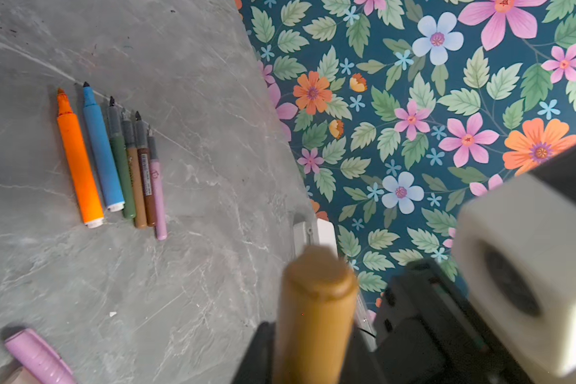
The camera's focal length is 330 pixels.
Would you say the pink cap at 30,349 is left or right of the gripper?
Left, judging by the image.

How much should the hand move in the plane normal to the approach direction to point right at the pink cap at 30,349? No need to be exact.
Move the gripper 19 cm to the left and 13 cm down.

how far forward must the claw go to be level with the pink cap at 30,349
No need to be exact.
About 9 cm along the axis.

